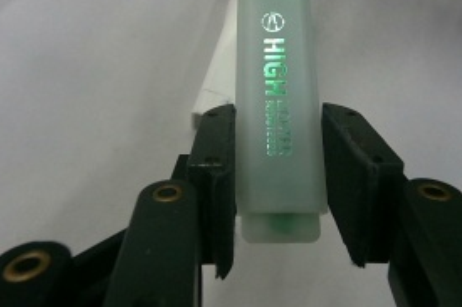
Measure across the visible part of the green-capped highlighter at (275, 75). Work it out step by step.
Physical size ≈ 1.9 cm
Edge pixels: (237, 76), (315, 74)
Apparent size = √((315 - 237)² + (76 - 74)²) = 78 px
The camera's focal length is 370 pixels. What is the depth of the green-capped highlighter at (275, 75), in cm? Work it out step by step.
Depth = focal length · physical size / apparent size = 370 · 1.9 / 78 = 9.0 cm
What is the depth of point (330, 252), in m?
0.154
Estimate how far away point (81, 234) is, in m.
0.142
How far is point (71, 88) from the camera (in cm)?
17.1
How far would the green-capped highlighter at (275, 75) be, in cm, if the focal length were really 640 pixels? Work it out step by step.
Depth = focal length · physical size / apparent size = 640 · 1.9 / 78 = 15.6 cm
